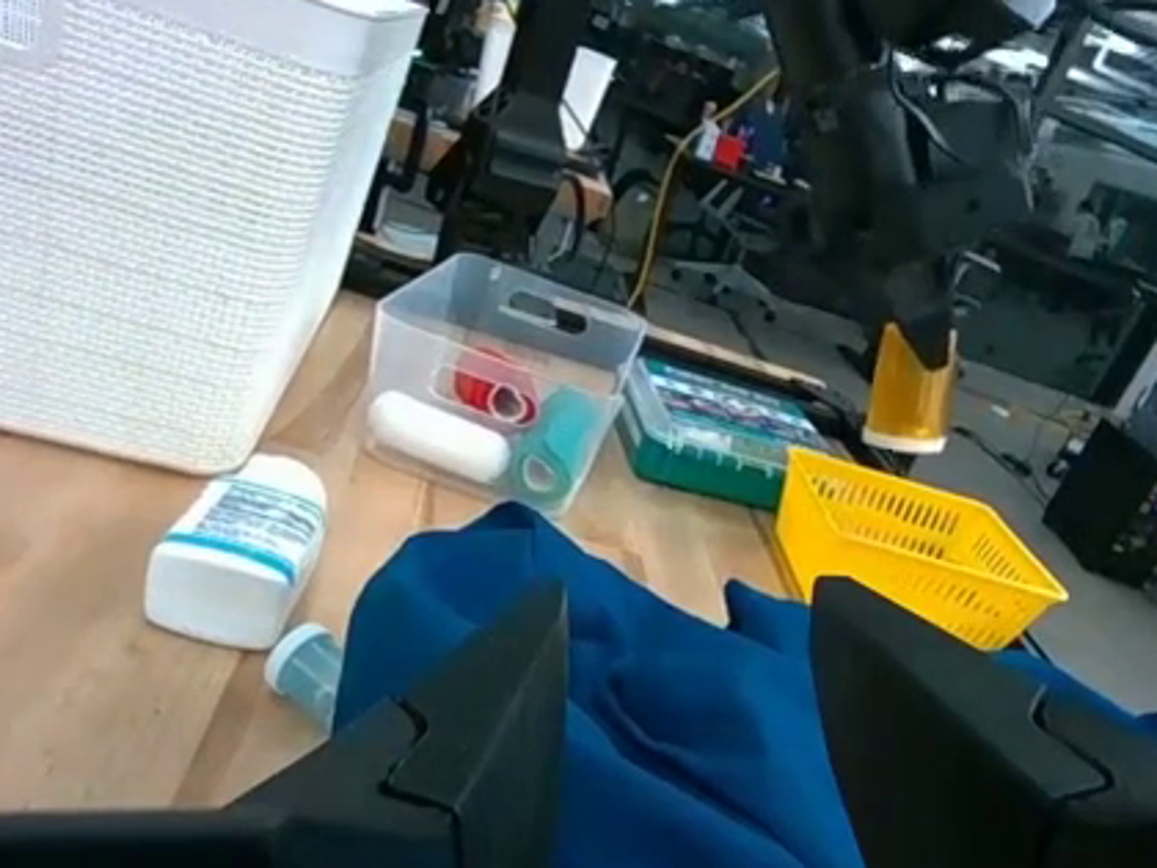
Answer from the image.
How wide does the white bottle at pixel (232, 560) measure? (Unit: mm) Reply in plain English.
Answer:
The estimated width of the white bottle at pixel (232, 560) is 48 mm.
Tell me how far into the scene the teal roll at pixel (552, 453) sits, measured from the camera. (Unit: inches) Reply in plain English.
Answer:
The camera is separated from the teal roll at pixel (552, 453) by 19.1 in.
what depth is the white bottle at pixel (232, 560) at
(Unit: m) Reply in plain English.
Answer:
Looking through the camera, the white bottle at pixel (232, 560) is about 0.313 m away.
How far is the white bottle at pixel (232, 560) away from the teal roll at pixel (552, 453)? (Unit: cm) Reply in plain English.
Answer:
The white bottle at pixel (232, 560) and the teal roll at pixel (552, 453) sit about 20.3 cm from each other.
